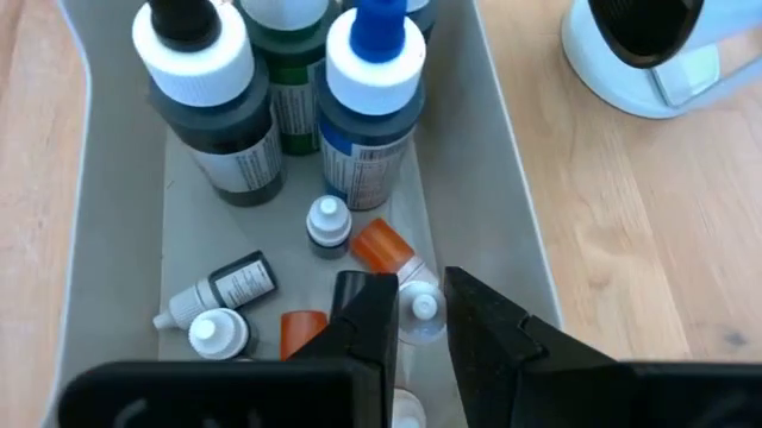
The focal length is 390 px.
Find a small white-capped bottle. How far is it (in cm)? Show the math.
Pixel: (218, 333)
Edge pixels: (188, 334), (248, 334)
Size in the image = 248 - 188 = 60 px
True size ≈ 1.9 cm
Distance from the camera = focal length × true size / size in the image = 390 × 1.9 / 60 = 12.3 cm
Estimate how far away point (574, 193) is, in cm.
21.1
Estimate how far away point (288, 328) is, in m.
0.14
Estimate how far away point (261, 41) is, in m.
0.12
